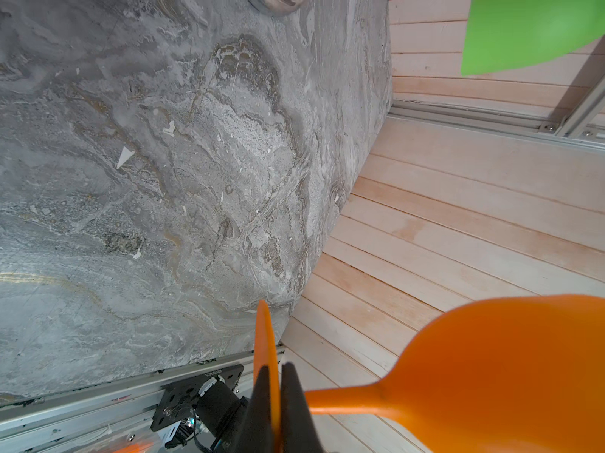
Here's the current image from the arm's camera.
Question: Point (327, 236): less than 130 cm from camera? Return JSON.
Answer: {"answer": true}

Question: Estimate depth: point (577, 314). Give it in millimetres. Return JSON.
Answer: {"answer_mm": 104}

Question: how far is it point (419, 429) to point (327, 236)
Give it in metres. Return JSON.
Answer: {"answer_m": 0.590}

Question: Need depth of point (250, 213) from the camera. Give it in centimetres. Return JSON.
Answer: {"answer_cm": 37.7}

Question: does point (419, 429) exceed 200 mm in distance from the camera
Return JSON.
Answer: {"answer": false}

